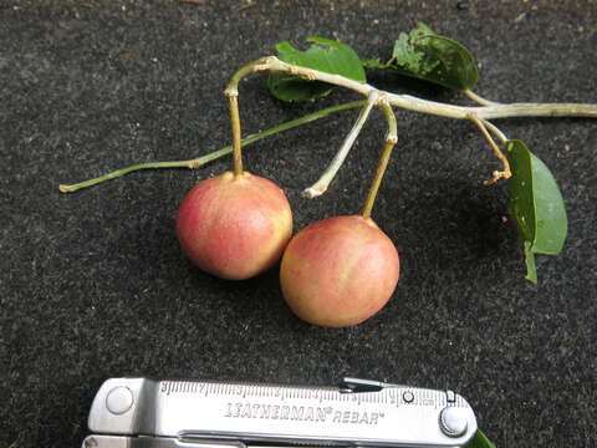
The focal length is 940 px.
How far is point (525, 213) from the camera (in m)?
0.272
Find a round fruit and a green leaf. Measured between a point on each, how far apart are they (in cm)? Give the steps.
Round fruit: at (338, 271), depth ≈ 25.5 cm
Green leaf: at (535, 204), depth ≈ 27.1 cm
Offset across the image ≈ 6.0 cm
Depth offset = 27.1 - 25.5 = 1.6 cm
Distance = sqrt(offset across the image^2 + depth offset^2) = sqrt(6.0^2 + 1.6^2) = 6.2 cm
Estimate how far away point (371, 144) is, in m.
0.303
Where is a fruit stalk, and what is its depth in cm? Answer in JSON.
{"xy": [213, 154], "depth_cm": 29.4}
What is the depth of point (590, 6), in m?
0.318
